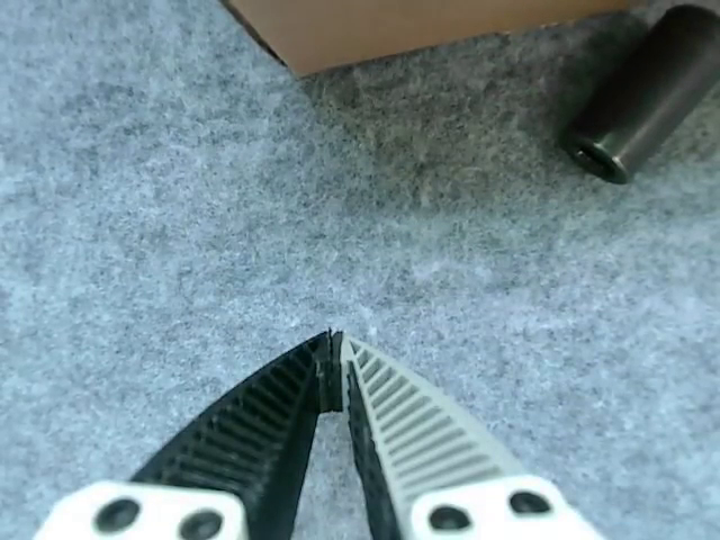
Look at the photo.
Please tell me the depth of the spot at pixel (668, 21) as seen from the camera. A rough figure will do. Reply in plain English.
Answer: 10 cm.
Tell me how far into the scene the spot at pixel (683, 398) sits, measured from the camera. A rough figure will do. Reply in plain English.
Answer: Depth: 12 cm.
How much is the distance from the spot at pixel (668, 21) to the spot at pixel (392, 32)? A rough figure will do. Reply in plain English.
Answer: I'd say 6 cm.
